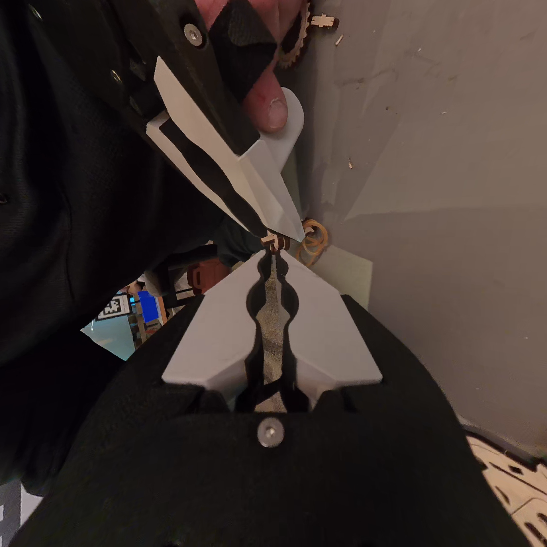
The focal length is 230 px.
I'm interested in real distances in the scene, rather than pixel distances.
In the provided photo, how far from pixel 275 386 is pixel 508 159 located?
321mm

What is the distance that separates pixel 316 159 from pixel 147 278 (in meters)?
0.365

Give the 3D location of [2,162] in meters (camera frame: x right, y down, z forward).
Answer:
(-0.206, -0.084, 0.174)

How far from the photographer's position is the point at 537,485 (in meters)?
0.087

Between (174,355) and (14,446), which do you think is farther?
(14,446)

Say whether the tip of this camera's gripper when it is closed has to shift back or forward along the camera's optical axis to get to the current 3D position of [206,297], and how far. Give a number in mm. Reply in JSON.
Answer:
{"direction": "back", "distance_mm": 60}

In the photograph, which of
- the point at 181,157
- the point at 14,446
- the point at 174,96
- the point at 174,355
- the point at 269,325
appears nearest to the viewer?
the point at 174,355

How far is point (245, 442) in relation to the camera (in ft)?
0.157

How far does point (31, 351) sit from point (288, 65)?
13.15 inches

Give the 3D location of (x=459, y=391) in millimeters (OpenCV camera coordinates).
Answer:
(86, 55, 106)

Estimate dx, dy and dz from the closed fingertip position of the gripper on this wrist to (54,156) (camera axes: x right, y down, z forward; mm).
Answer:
(-184, -83, 40)

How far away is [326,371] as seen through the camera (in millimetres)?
66

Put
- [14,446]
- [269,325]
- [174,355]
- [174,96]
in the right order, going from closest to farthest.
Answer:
[174,355] → [174,96] → [14,446] → [269,325]

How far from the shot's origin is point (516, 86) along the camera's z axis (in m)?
0.075

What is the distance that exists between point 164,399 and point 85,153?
227 mm

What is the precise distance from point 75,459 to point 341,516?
54mm

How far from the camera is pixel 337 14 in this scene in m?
0.119

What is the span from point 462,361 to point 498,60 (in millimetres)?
114

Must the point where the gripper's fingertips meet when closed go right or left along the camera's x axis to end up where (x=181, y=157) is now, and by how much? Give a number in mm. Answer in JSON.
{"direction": "left", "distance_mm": 52}

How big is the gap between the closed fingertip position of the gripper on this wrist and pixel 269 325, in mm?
1571

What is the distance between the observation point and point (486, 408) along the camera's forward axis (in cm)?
9.9

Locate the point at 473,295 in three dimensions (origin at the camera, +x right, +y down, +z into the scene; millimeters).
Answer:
(83, 9, 95)

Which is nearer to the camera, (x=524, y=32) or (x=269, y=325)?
(x=524, y=32)

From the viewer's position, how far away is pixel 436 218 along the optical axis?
0.331ft

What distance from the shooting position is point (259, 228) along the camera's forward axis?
0.155m

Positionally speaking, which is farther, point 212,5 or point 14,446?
point 14,446

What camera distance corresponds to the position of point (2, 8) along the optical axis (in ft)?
0.537
